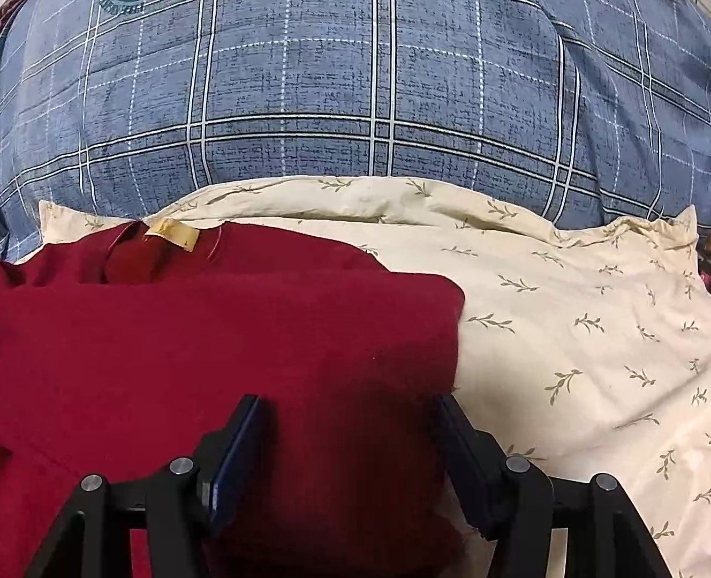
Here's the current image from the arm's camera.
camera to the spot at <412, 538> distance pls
about 85 millimetres

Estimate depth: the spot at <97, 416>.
about 106 millimetres

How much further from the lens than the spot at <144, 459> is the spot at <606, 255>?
about 127 millimetres

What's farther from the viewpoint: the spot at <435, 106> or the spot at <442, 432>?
the spot at <435, 106>

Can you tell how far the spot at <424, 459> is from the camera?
about 105 millimetres

